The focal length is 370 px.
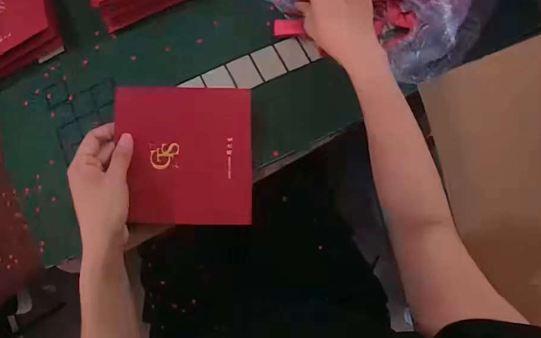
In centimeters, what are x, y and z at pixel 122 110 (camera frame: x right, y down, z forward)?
(-15.1, -5.9, 35.1)

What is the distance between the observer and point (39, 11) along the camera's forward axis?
0.337m

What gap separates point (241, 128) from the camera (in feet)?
1.238

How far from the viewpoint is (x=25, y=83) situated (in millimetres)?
373

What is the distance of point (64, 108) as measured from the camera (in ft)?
1.231

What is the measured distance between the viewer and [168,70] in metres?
0.397

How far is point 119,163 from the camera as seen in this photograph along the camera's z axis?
330mm

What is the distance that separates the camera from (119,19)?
1.273 feet

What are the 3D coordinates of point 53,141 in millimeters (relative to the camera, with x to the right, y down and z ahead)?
(-246, -28, 365)

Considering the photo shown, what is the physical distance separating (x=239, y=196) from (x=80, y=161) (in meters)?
0.161

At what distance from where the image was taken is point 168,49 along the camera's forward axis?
0.402 metres

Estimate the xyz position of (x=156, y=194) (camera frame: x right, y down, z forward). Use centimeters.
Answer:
(-11.4, 2.6, 35.6)

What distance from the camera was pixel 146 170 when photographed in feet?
1.167
